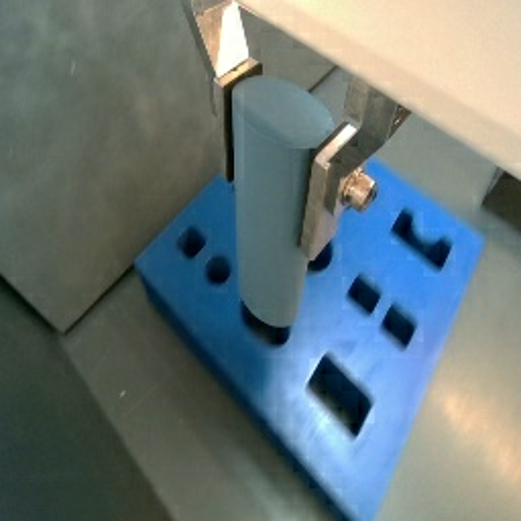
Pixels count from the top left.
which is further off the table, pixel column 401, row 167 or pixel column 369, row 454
pixel column 369, row 454
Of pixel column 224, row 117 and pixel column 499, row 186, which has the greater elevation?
pixel column 224, row 117
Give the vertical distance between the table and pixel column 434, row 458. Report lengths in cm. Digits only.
0.0
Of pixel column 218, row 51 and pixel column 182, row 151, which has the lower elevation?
pixel column 182, row 151
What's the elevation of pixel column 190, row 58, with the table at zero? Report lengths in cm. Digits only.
8.4
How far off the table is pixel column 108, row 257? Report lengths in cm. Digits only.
2.1
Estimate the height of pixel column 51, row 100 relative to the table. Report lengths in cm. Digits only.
10.6
